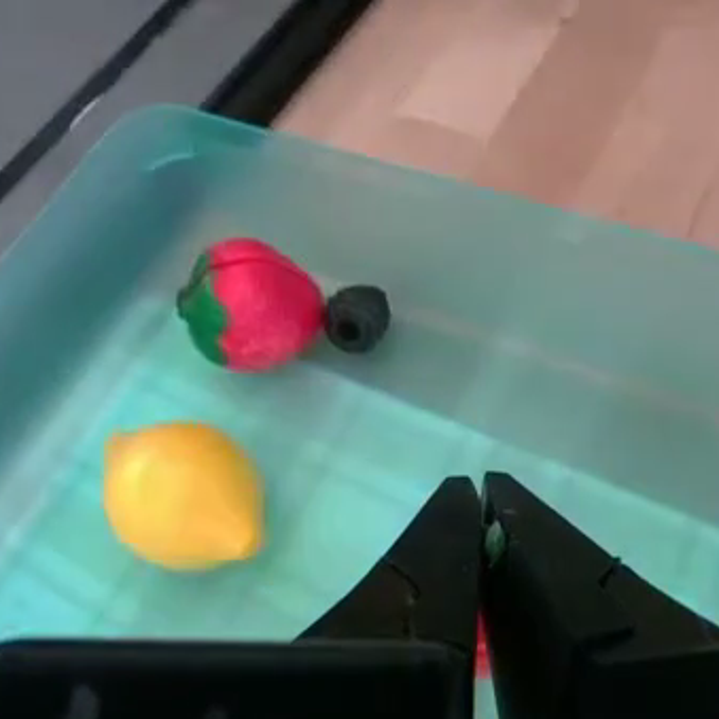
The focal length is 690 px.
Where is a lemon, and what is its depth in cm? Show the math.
Location: (181, 478)
Edge pixels: (104, 496), (261, 496)
Apparent size = 261 - 104 = 157 px
Physical size ≈ 4.3 cm
Depth = focal length · physical size / apparent size = 690 · 4.3 / 157 = 18.9 cm
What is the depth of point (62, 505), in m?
0.24
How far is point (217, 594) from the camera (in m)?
0.22
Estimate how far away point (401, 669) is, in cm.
3.5
